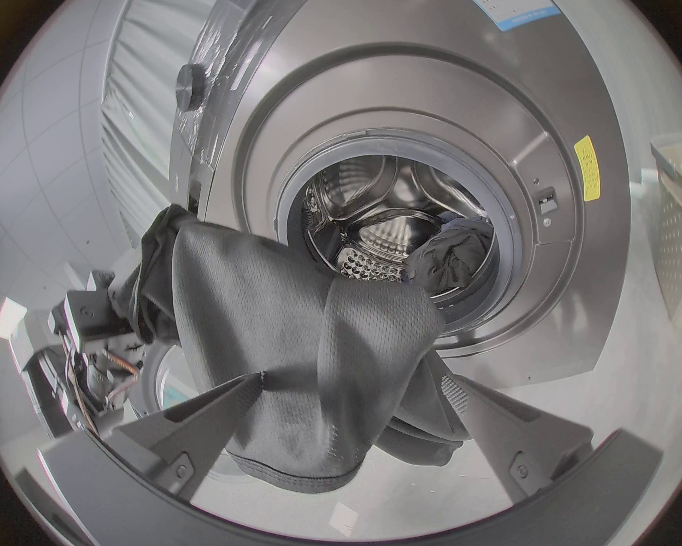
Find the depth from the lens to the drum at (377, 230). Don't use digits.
Fifty-eight centimetres
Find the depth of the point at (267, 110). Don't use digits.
Fifteen centimetres
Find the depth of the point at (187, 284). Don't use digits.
Nine centimetres
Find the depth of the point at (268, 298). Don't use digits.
Nine centimetres
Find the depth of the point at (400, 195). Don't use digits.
Forty-five centimetres
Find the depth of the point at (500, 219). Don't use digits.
Fourteen centimetres
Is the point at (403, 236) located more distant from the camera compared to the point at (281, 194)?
Yes
